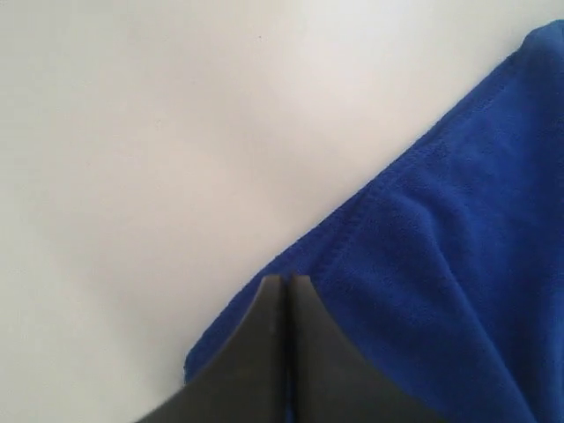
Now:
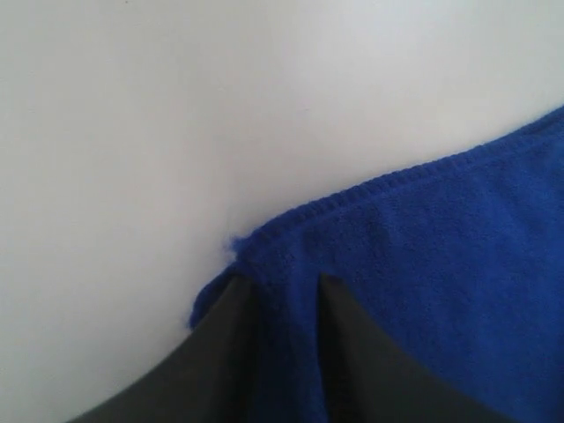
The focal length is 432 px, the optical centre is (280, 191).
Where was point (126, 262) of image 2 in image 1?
[135, 350]
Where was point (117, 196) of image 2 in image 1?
[116, 303]
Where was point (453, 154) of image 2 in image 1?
[368, 182]
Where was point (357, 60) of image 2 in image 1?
[271, 136]
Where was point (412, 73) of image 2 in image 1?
[318, 130]
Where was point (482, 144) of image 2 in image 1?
[390, 165]
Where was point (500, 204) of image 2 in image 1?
[413, 210]
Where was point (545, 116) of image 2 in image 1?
[439, 124]
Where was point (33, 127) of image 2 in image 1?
[46, 273]
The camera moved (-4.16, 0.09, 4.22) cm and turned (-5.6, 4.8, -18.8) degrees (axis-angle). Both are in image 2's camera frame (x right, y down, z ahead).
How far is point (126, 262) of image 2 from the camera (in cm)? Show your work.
Same point in image 1: (135, 350)
Lens distortion: small
With the camera's turn undone = (135, 350) rotated by (5.6, -4.8, 18.8) degrees = (61, 248)
Parallax in x = 61 - 126 = -65 px
Pixels from centre = 61 - 280 = -219 px
Depth = (focal length * move right - pixels from centre * move ahead) / parallax = (432 * (-4.16) - (-219) * 4.22) / (-65) = (-1797.12 - (-924.18)) / (-65) = -872.94 / (-65) = 13.4 cm
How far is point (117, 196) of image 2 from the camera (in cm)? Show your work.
Same point in image 1: (116, 303)
Lens distortion: small
With the camera's turn undone = (116, 303) rotated by (5.6, -4.8, 18.8) degrees = (55, 197)
Parallax in x = 55 - 117 = -62 px
Pixels from centre = 55 - 280 = -225 px
Depth = (focal length * move right - pixels from centre * move ahead) / parallax = (432 * (-4.16) - (-225) * 4.22) / (-62) = (-1797.12 - (-949.5)) / (-62) = -847.62 / (-62) = 13.7 cm
